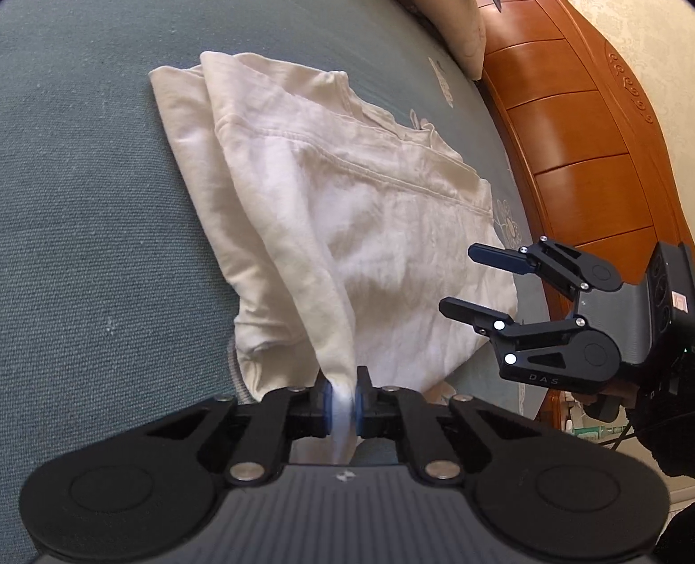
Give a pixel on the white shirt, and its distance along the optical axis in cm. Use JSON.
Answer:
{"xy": [348, 226], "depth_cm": 22.1}

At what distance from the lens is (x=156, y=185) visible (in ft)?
0.413

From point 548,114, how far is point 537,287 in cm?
61.8

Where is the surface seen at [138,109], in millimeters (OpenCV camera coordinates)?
(-101, -85, 123)

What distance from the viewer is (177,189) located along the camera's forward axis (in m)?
0.134

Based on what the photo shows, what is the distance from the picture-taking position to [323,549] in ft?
0.128

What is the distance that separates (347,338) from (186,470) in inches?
3.24

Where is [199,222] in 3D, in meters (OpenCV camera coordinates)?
(-0.068, -0.028, 0.142)

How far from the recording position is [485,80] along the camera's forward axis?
0.989 meters

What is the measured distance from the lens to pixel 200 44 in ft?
0.510

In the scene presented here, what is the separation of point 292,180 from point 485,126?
89.6 cm

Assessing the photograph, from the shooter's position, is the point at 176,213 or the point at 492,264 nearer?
the point at 176,213

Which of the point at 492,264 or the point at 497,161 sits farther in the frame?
the point at 497,161

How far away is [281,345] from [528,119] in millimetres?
1186

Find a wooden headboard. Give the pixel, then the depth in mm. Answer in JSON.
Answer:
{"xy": [585, 141], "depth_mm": 834}

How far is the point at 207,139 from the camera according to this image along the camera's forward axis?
0.469 ft

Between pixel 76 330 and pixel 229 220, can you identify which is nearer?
pixel 76 330

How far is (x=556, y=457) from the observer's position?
0.182ft

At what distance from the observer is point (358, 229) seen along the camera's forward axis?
0.754 feet
